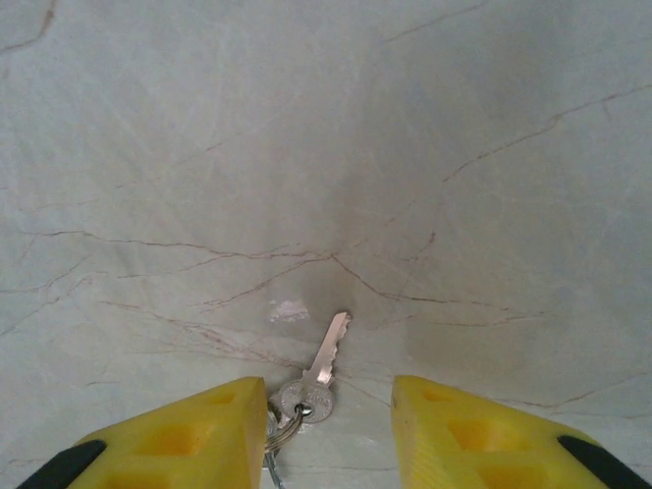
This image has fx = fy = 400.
Tell me if the bench at (153, 153) is nearer to the camera than 60 millimetres. (Y/N)
Answer: N
Does the camera see the spot at pixel (23, 317) at a greater distance than the key at (324, 362)? (Y/N)
Answer: Y
Report the depth value at the spot at pixel (269, 138). A rough figure will do. Say it as you would aloud.
Answer: eighty-nine millimetres
Can you measure the spot at pixel (52, 302) to the key at (324, 362)? A rough figure will do. Say it as you would aloud.
Answer: ninety-nine millimetres
So is the spot at pixel (599, 364) further from the camera than 50 millimetres, would you say? (Y/N)
Answer: Y
Please identify which of the spot at pixel (52, 302) and the spot at pixel (389, 28) is nearest the camera.
Answer: the spot at pixel (389, 28)
